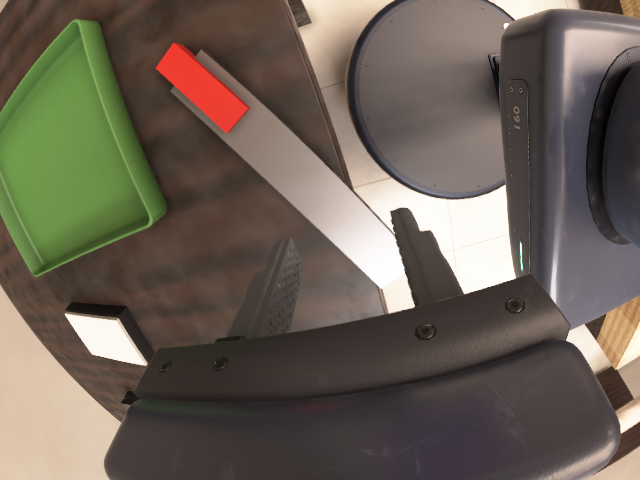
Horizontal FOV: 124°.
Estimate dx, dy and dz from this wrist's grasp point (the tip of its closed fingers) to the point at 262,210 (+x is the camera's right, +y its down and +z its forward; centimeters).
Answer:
(-6.0, -2.4, 8.2)

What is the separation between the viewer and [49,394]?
1.681 feet

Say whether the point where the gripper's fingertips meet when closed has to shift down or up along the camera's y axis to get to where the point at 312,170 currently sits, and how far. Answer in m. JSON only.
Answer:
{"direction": "up", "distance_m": 0.050}

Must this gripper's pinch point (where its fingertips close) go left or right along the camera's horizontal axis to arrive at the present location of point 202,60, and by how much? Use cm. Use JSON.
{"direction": "left", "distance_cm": 9.8}

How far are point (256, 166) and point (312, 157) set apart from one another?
42mm

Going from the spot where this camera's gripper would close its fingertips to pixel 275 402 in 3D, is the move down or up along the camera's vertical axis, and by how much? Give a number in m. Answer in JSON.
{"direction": "down", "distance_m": 0.034}

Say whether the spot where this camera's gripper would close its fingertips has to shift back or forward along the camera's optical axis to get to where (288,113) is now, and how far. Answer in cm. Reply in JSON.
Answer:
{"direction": "forward", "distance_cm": 4.3}

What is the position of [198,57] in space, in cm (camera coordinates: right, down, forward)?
(-8.8, -13.2, 17.3)

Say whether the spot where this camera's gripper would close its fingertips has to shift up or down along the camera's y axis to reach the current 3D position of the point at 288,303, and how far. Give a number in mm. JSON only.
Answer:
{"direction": "down", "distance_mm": 28}

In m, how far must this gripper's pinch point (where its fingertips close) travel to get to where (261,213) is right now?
0.105

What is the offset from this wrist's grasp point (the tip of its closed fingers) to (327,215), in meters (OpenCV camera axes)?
(-0.007, -0.019, 0.071)

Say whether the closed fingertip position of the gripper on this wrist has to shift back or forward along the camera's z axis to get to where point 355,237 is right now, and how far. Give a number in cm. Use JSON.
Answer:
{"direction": "forward", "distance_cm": 7.8}

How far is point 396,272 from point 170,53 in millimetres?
252

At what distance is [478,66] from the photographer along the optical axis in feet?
1.890

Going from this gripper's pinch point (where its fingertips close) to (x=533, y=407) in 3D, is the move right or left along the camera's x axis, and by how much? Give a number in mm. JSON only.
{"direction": "right", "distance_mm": 21}

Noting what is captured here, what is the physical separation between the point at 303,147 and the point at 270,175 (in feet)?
0.108

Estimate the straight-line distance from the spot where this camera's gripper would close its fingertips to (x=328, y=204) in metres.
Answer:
0.072

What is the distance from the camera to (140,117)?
0.203 m

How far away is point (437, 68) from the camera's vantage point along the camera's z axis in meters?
0.595

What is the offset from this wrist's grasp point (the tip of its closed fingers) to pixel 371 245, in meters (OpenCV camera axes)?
(0.028, 0.004, 0.080)
